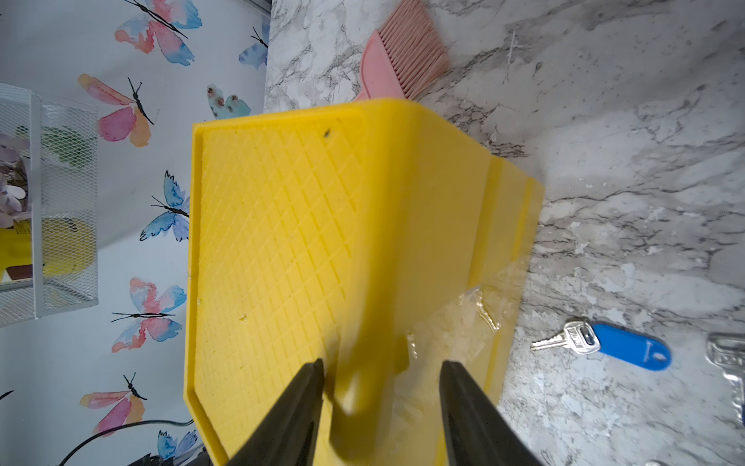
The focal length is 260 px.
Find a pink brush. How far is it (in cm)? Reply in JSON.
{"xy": [404, 55], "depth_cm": 32.4}
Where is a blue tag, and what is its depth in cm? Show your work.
Location: (624, 345)
Endpoints: (625, 360), (635, 333)
Size in pixels = √((635 − 625)² + (360 − 333)²) = 29 px
True size ≈ 2.1 cm
Distance = focal length × true size / size in pixels = 260 × 2.1 / 29 = 18.8 cm
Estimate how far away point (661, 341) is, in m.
0.19
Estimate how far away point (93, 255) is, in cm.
36.3
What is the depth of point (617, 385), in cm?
20.8
